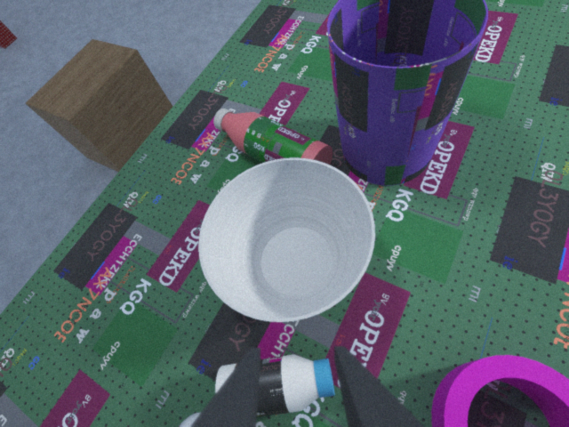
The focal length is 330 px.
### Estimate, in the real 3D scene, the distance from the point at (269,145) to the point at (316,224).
approximately 11.1 cm

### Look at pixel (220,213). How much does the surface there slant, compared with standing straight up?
approximately 18 deg

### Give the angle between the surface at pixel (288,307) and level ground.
approximately 60 deg

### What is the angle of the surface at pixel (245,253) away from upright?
approximately 32 deg

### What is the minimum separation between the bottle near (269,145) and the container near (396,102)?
approximately 1.3 cm

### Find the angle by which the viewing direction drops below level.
approximately 60 deg

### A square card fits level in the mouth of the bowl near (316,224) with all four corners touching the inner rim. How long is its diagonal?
approximately 15.6 cm

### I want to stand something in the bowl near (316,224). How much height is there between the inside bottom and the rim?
approximately 7.8 cm

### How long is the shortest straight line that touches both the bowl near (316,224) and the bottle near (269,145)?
approximately 2.5 cm

